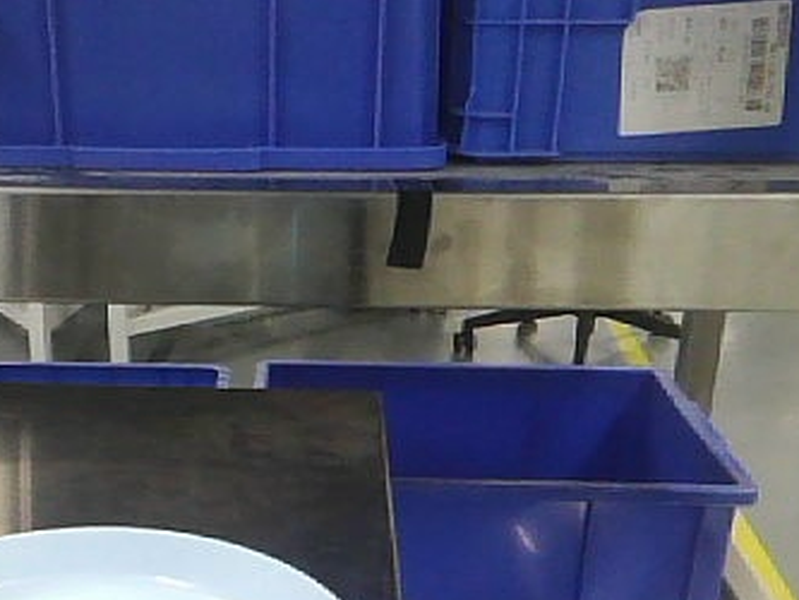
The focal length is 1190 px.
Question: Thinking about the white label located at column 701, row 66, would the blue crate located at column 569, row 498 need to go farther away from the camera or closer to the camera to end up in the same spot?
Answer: closer

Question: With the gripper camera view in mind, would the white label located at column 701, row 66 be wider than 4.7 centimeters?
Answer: Yes.

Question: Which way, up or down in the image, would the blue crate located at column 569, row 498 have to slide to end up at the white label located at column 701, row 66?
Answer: up

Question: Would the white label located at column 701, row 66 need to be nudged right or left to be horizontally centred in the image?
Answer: left

